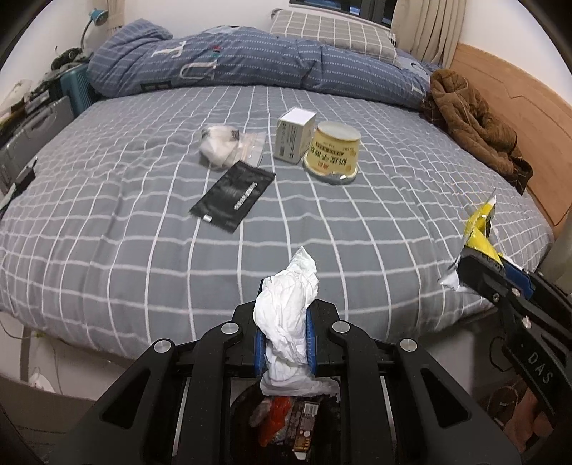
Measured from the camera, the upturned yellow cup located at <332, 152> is 0.277 metres away.
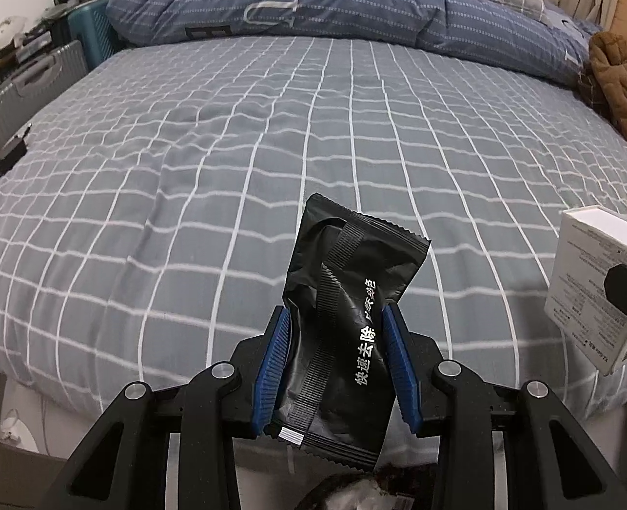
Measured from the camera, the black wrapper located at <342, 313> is 0.111 metres away.
